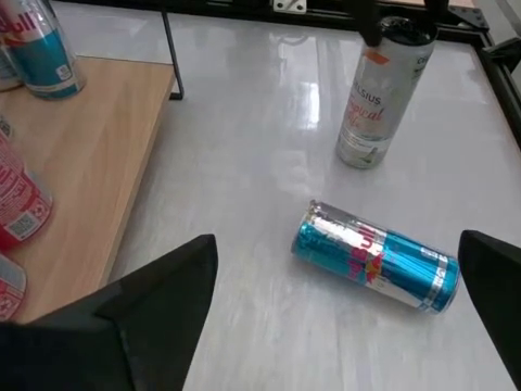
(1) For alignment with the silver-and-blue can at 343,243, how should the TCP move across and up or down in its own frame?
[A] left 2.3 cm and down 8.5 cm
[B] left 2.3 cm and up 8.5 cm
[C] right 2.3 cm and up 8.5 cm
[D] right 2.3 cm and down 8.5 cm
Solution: D
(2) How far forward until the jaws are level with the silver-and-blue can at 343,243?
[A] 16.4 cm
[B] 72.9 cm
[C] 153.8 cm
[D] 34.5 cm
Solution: A
